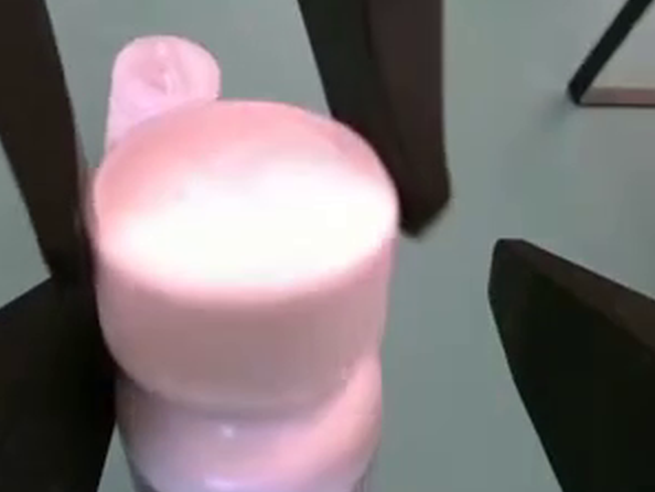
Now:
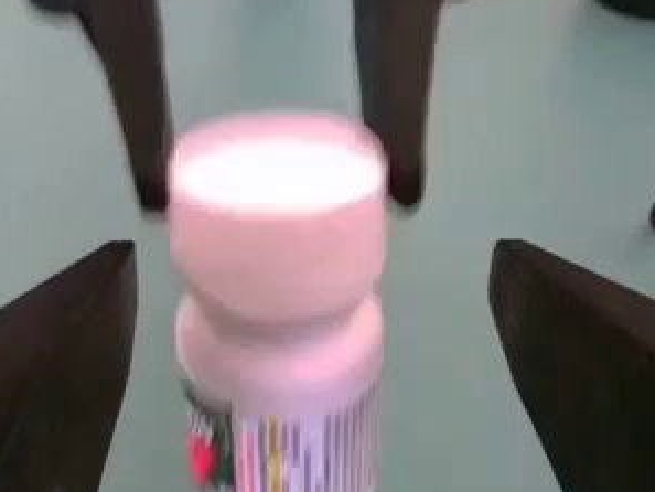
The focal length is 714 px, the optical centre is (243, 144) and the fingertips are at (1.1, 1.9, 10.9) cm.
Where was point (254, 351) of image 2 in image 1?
[227, 441]
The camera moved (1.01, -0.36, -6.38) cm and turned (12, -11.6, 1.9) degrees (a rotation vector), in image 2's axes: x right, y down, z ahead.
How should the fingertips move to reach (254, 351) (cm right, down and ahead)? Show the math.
Match in image 1: (227, 441)
Lens distortion: small
Without the rotation = (227, 441) rotated by (-12, 11.6, -1.9) degrees = (395, 643)
Parallax in y = 643 − 351 = 292 px
Pixels from centre = 643 − 144 = 499 px
Depth = (focal length × move down − pixels from centre × move ahead) ÷ parallax = (714 × (-0.36) − 499 × (-6.38)) ÷ 292 = (-257.04 − (-3183.62)) ÷ 292 = 2926.58 ÷ 292 = 10.0 cm
Right of the camera = (x − centre x) × depth ÷ focal length = (254 − 243) × 10.0 ÷ 714 = 0.2 cm
Down from the camera = (y − centre y) × depth ÷ focal length = (351 − 144) × 10.0 ÷ 714 = 2.9 cm
Offset = (right, down, depth) − fingertips = (0.2, 2.9, 10.0) − (1.1, 1.9, 10.9) = (-0.9, 1.0, -0.9) cm
Between the fingers? yes
